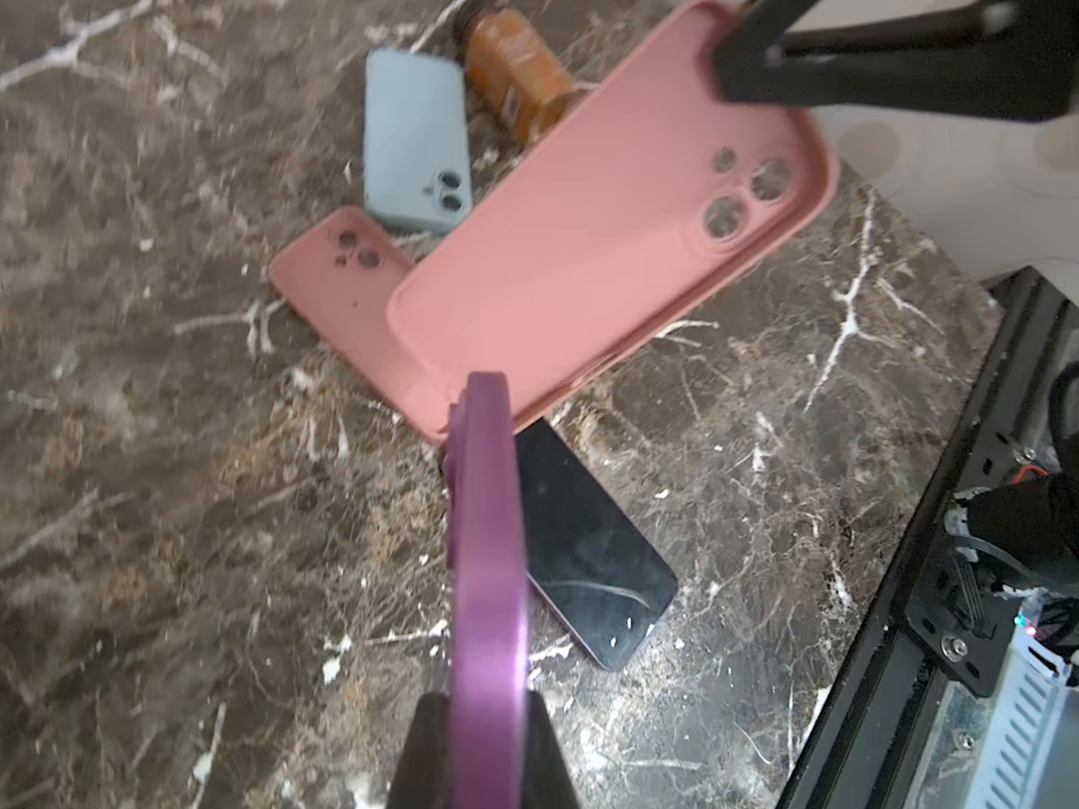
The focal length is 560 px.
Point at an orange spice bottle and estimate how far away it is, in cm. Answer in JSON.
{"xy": [518, 75], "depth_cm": 40.7}
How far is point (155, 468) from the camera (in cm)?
28.8
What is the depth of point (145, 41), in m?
0.39
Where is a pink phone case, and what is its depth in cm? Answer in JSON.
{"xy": [584, 254], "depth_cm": 19.8}
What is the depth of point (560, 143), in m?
0.18
